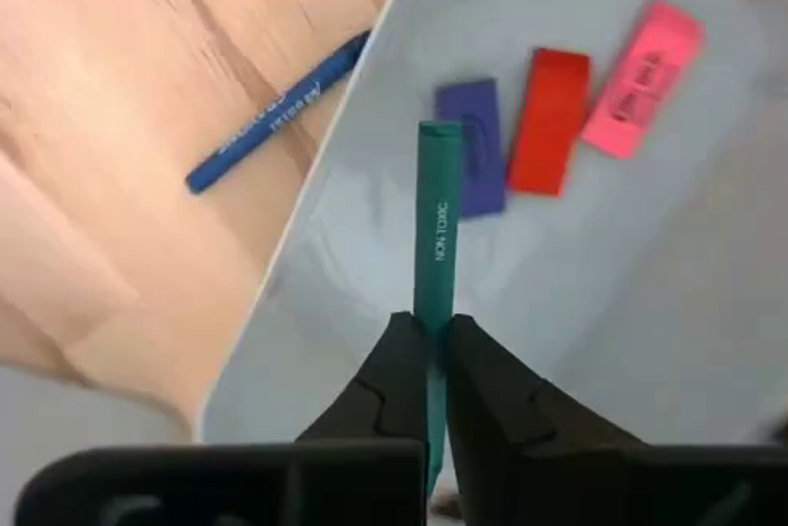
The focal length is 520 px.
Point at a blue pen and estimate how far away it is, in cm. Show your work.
Position in the image: (277, 111)
Opposite edges: (188, 189), (367, 40)
Span in the image = √((367 − 188)² + (189 − 40)²) = 233 px
True span ≈ 8.2 cm
Depth = focal length × true span ÷ span in the image = 520 × 8.2 ÷ 233 = 18.3 cm
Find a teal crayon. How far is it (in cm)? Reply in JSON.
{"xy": [436, 229], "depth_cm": 9.3}
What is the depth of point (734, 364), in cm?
22.3
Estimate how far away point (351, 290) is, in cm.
20.8
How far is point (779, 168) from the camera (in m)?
0.20
